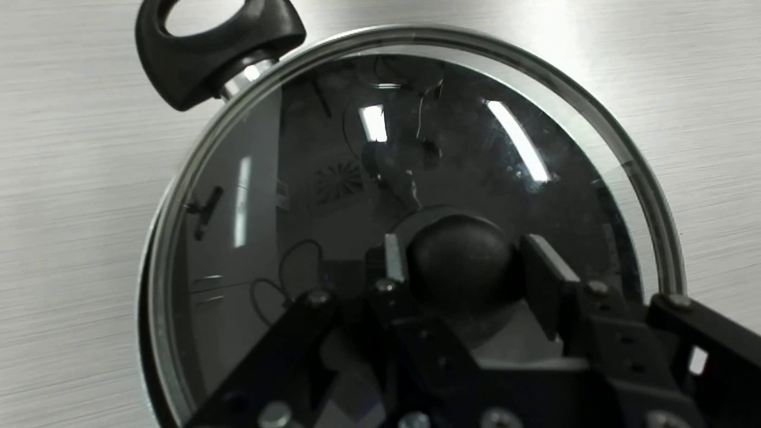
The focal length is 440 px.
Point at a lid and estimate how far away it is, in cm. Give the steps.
Position in the image: (413, 126)
Opposite edges: (152, 256), (625, 134)
Apparent size = √((625 - 152)² + (256 - 134)²) = 488 px
Physical size ≈ 23.2 cm
Depth = focal length · physical size / apparent size = 440 · 23.2 / 488 = 20.9 cm
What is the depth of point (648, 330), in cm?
10.0
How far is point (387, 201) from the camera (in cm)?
21.8
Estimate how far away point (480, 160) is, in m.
0.228
